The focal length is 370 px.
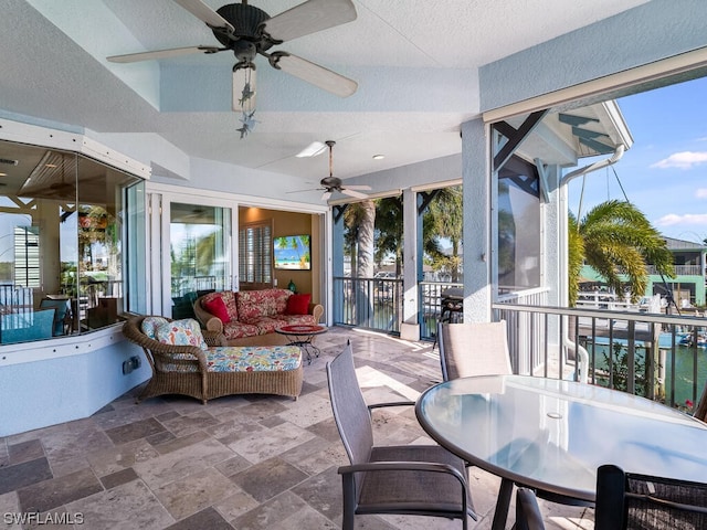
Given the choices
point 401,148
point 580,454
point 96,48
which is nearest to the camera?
point 580,454

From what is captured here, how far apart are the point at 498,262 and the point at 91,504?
3532 millimetres

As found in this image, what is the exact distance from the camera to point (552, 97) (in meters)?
2.92

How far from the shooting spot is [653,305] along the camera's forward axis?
3.28m

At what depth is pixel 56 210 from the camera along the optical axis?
148 inches

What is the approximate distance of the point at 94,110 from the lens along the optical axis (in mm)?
2979

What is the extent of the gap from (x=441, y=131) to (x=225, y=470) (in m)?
3.65

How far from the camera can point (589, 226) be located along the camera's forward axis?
559 centimetres

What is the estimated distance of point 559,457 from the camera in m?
1.27

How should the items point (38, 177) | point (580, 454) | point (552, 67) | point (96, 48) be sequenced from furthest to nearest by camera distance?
point (38, 177), point (552, 67), point (96, 48), point (580, 454)

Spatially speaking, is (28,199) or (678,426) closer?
(678,426)

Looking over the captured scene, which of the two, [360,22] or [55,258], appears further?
[55,258]

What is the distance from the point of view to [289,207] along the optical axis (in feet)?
22.2

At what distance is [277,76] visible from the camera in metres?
3.36

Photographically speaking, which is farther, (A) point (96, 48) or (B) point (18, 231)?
(B) point (18, 231)

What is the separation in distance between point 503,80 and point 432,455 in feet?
9.88

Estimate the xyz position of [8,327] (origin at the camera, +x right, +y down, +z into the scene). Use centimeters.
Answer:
(-277, 50, 297)

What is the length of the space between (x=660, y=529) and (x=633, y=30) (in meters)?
3.11

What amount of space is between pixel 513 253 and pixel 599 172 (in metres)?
1.28

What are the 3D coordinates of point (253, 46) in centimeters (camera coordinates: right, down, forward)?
(-54, -117, 199)

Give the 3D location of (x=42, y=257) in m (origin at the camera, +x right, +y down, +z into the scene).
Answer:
(-3.20, -0.07, 3.81)

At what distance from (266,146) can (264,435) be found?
3.39 metres

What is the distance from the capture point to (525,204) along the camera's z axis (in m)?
4.72
